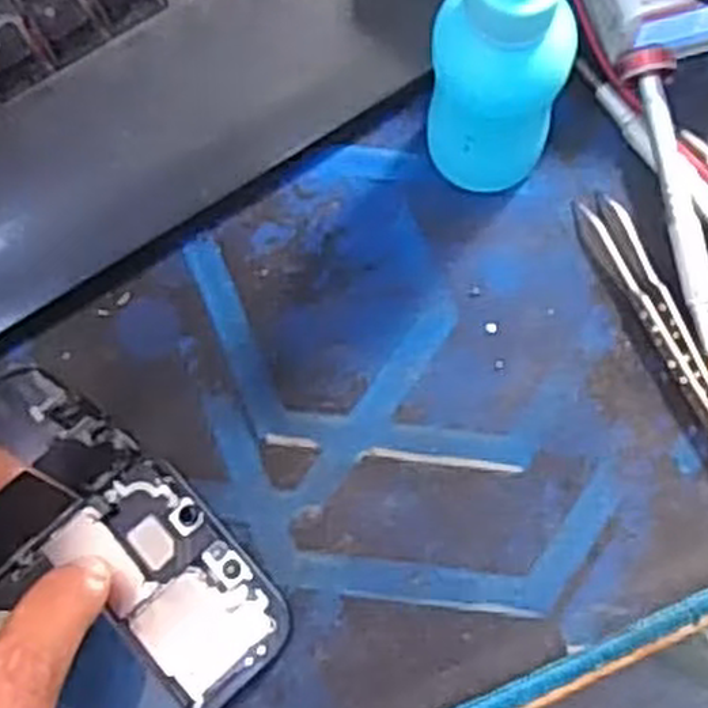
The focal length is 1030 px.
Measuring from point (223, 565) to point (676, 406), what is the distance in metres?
0.14

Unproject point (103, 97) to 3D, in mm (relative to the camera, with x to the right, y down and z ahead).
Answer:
(-74, -76, 305)

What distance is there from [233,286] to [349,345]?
4.0 cm

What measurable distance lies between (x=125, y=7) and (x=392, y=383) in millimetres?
137

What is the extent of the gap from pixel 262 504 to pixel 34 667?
7.6 cm

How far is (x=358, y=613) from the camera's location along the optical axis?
0.29 m

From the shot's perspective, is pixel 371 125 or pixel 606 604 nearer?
pixel 606 604

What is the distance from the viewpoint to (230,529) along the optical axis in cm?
29.2

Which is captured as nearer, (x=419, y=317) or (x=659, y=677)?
(x=419, y=317)

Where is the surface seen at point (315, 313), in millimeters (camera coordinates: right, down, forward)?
(-11, -12, 309)

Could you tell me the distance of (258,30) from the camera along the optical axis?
306mm

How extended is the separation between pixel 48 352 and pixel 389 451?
0.348ft

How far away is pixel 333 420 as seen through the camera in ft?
0.99

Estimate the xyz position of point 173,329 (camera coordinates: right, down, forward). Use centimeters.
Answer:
(-5.4, -0.8, 31.2)

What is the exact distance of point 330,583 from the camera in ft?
0.96

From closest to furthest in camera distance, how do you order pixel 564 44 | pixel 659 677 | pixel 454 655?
pixel 564 44 → pixel 454 655 → pixel 659 677

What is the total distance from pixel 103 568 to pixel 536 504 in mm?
121

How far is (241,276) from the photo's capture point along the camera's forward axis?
31.3cm

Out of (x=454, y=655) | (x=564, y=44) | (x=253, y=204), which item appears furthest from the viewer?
(x=253, y=204)

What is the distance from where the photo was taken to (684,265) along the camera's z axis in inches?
11.67

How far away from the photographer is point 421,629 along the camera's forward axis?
28.8 cm

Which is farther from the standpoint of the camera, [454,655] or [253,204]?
[253,204]

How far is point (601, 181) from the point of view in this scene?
0.31 metres
